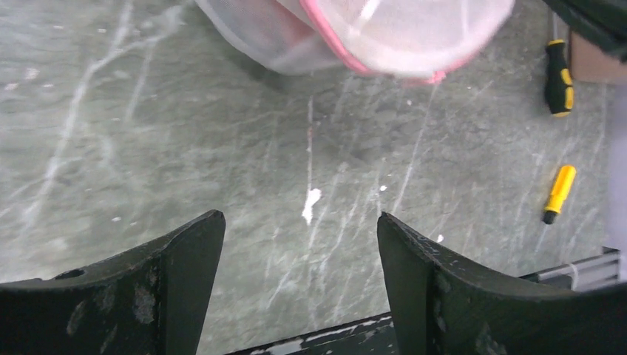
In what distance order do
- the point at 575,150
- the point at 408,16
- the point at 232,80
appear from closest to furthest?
the point at 408,16
the point at 232,80
the point at 575,150

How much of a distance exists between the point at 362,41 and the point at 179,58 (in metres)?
0.145

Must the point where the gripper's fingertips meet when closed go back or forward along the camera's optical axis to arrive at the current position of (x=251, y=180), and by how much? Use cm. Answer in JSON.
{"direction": "forward", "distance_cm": 11.3}

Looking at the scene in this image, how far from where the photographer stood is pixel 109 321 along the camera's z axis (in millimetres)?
66

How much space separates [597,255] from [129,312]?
742 mm

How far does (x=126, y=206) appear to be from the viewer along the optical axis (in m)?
0.221

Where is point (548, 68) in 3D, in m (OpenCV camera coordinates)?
(0.332, -0.156, 0.443)

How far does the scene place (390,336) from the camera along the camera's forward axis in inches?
13.45

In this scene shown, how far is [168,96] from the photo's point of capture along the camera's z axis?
22.9 cm

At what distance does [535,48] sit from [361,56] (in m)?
0.416

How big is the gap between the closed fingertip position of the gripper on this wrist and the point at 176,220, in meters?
0.130

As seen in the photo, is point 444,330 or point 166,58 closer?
point 444,330

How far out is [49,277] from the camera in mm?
204

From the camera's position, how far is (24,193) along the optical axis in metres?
0.195

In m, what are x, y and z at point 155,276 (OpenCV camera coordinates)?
(-0.042, 0.026, 0.085)

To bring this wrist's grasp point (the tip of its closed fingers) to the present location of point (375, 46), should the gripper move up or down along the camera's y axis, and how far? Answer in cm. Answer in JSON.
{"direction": "up", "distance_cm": 8.2}

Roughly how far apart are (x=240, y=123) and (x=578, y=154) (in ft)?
1.806

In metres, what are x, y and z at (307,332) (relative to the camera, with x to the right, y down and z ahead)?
(-0.004, 0.142, 0.296)

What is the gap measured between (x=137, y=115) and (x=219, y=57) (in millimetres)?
74

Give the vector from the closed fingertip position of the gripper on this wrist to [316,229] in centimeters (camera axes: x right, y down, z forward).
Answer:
(0.9, 2.8, 14.4)

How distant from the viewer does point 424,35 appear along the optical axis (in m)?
0.162

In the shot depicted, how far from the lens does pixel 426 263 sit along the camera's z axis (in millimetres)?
86

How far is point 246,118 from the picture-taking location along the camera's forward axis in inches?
10.10

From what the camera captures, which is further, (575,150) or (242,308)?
(575,150)

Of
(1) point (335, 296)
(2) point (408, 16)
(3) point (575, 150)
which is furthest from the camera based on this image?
(3) point (575, 150)

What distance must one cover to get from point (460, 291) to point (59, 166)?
0.783 feet
